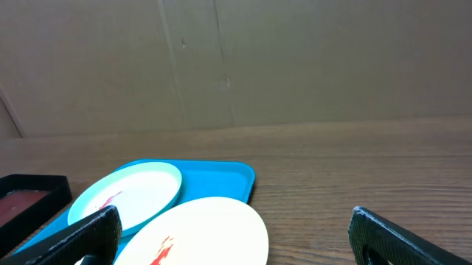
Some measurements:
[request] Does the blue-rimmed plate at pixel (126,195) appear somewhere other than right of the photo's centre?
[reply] Yes
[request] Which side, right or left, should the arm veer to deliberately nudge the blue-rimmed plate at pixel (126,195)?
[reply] Left
